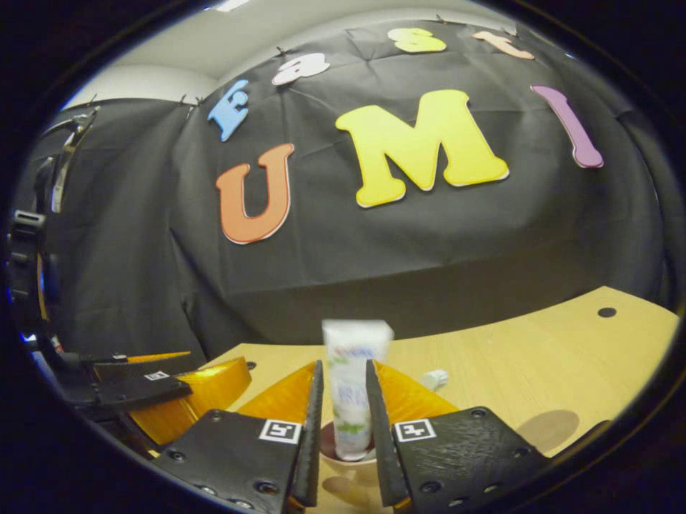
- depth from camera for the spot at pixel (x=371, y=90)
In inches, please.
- The spot at pixel (x=371, y=90) lies at roughly 18.4 in from the camera.
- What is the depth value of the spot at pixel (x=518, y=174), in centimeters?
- Looking through the camera, the spot at pixel (x=518, y=174) is about 35.1 cm away.
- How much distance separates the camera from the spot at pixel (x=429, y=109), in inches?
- The camera is separated from the spot at pixel (x=429, y=109) by 16.3 in.
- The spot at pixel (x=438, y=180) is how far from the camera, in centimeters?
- The distance between the lens and the spot at pixel (x=438, y=180) is 44.0 cm.
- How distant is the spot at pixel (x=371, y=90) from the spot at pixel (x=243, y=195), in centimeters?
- The real-world distance between the spot at pixel (x=243, y=195) and the spot at pixel (x=371, y=90) is approximately 52.5 cm.
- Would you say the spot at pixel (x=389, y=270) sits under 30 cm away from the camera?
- No.
